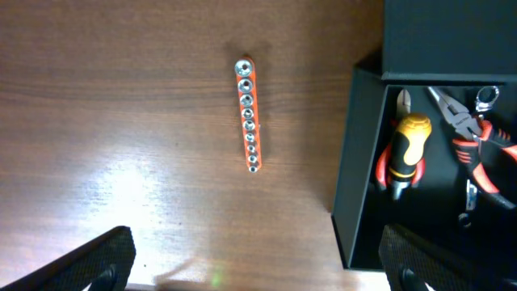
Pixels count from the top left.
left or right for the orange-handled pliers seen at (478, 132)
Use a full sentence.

Compared with the jaws, the orange-handled pliers seen at (478, 132) are off to the right.

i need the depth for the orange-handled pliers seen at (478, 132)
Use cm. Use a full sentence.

The camera sees the orange-handled pliers seen at (478, 132) at a depth of 24.5 cm.

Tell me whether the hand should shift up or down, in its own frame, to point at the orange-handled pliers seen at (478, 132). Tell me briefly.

It's down.

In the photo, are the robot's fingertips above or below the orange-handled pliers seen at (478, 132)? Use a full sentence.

The robot's fingertips appear below the orange-handled pliers seen at (478, 132) in the photo.

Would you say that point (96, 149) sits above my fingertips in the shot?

Yes.

